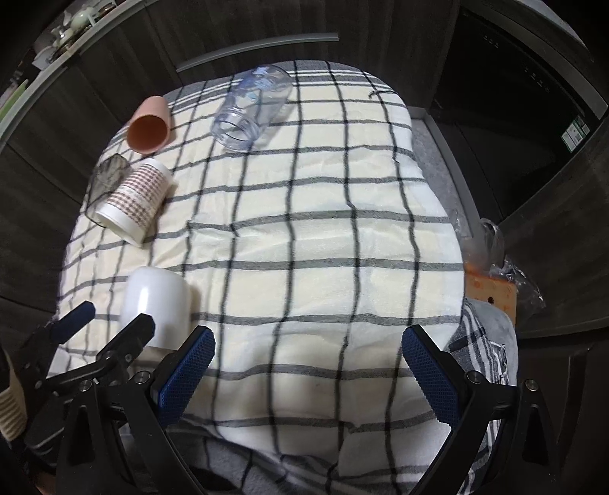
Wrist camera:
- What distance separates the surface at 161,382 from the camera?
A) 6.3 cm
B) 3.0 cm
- A) 6.3 cm
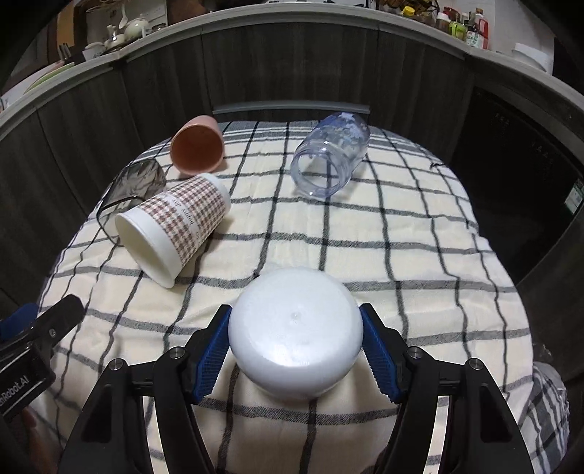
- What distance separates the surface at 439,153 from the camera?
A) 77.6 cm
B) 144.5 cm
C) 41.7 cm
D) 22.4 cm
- A) 77.6 cm
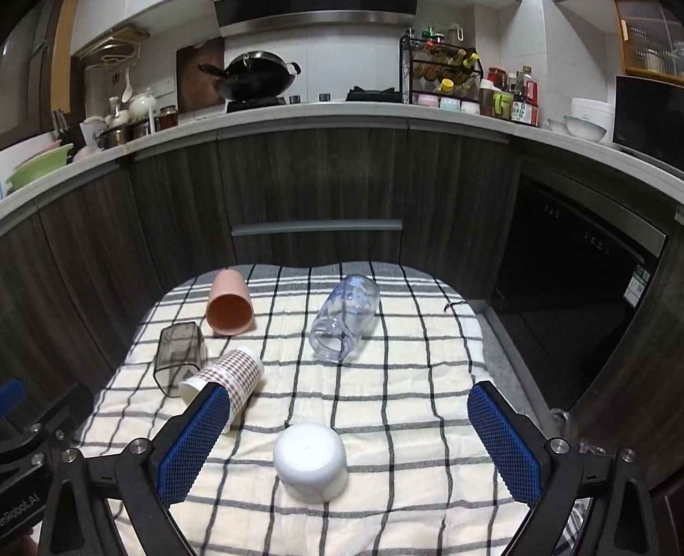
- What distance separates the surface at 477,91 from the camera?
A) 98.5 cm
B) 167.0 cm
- A) 98.5 cm
